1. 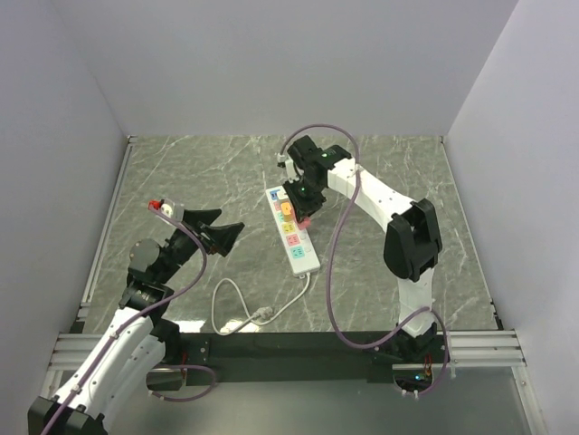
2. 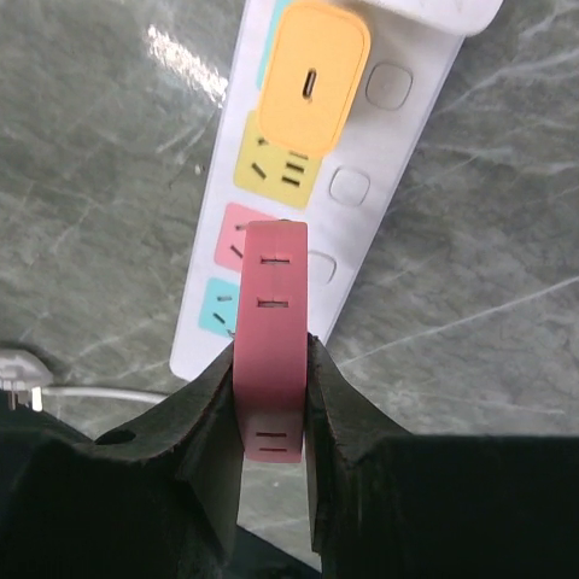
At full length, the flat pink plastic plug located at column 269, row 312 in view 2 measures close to 6.4 centimetres.
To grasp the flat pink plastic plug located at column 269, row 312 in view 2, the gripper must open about 1.6 centimetres.
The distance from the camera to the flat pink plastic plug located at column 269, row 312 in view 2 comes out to 11.0 centimetres.
